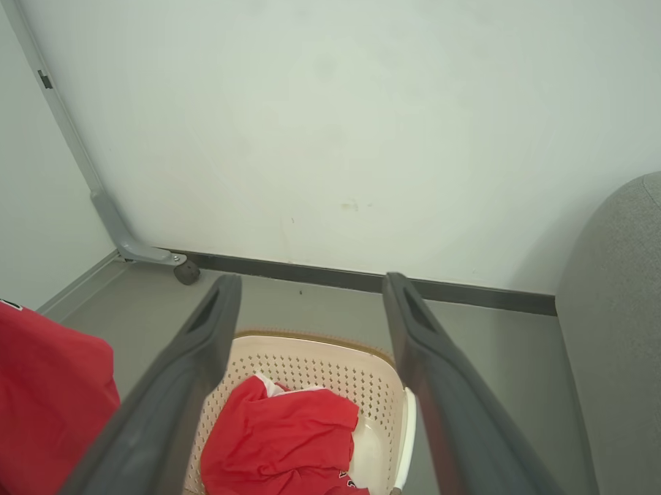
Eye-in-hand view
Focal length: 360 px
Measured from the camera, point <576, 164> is 52 centimetres away.
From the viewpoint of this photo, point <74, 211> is 81 centimetres away.
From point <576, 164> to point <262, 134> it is 51 centimetres.
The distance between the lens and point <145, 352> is 70 centimetres.
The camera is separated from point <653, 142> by 47 centimetres.
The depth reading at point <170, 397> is 7 centimetres.
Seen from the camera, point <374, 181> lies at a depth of 65 centimetres.
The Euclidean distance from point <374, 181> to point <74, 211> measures 69 centimetres.
